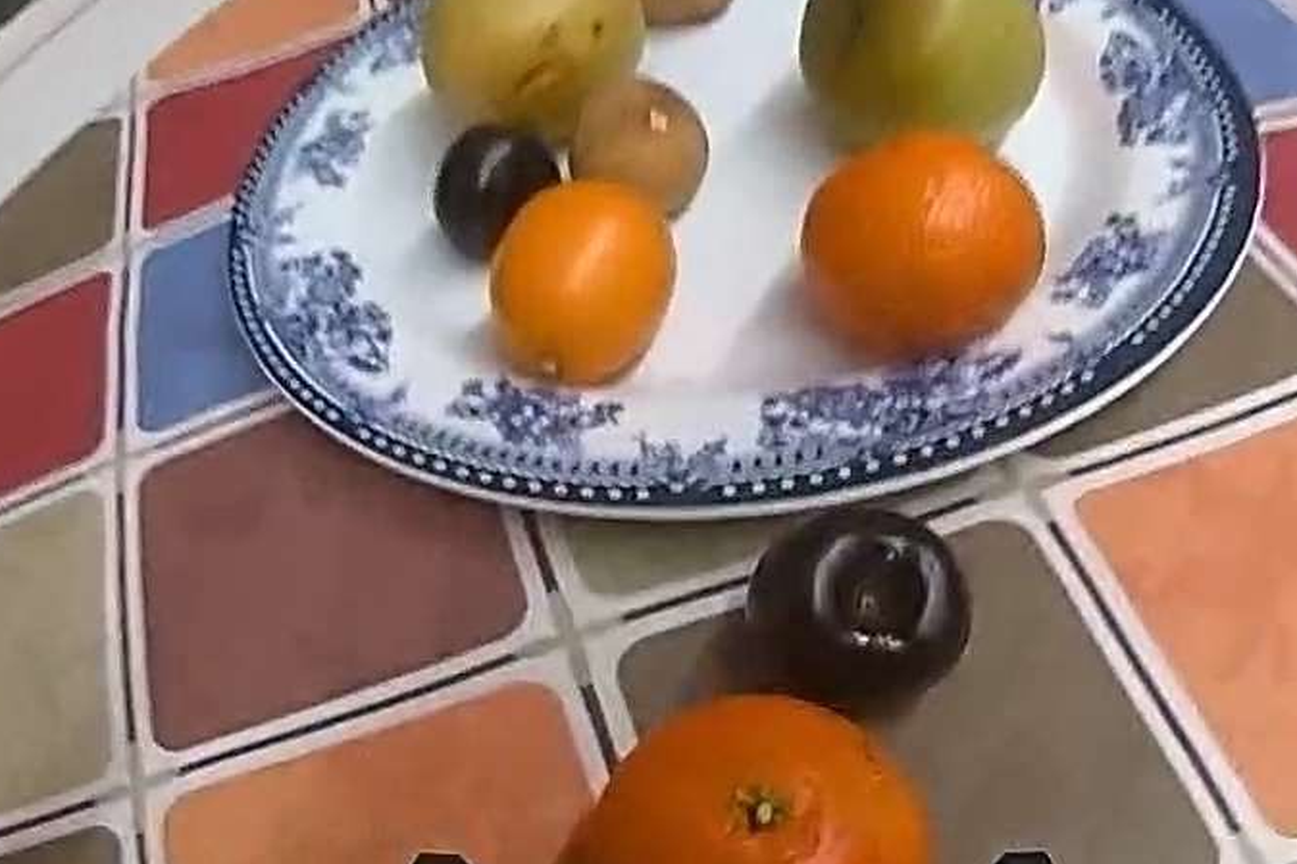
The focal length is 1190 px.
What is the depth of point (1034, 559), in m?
0.179
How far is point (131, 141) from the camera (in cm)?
28.6
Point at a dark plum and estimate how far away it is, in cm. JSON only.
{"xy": [857, 609], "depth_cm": 15.1}
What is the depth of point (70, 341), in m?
0.241
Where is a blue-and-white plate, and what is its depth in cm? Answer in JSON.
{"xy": [1174, 181], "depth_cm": 21.0}
